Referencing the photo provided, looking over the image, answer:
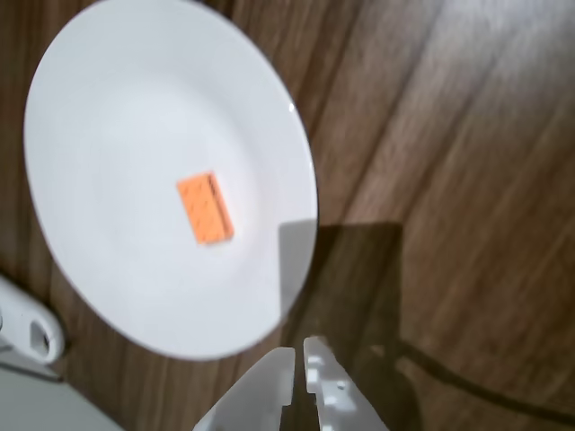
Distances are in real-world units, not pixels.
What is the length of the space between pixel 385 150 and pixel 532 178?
0.171 feet

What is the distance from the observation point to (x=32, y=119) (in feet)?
0.639

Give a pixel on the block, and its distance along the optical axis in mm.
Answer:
(205,209), 159 mm

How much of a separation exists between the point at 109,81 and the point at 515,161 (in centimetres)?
19.7

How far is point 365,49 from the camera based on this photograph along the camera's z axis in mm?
126

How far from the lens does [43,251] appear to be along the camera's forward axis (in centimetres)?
25.8

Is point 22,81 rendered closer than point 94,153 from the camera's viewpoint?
No

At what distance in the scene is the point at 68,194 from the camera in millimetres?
206

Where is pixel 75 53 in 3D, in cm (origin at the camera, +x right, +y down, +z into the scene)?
(-10.2, -10.0, 17.1)

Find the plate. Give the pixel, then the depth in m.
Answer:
[109, 108], 0.181 m

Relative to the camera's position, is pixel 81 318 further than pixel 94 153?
Yes

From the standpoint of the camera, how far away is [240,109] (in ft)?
0.462

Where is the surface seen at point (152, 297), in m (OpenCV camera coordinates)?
(-0.068, 0.039, 0.193)

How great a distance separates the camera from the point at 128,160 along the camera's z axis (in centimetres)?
18.7

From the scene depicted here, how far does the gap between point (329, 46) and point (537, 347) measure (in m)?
0.150

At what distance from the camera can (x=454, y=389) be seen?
0.468 ft

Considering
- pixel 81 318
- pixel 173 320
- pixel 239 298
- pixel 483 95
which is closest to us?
pixel 483 95

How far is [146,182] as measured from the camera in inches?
7.26

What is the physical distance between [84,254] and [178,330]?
8.7 cm
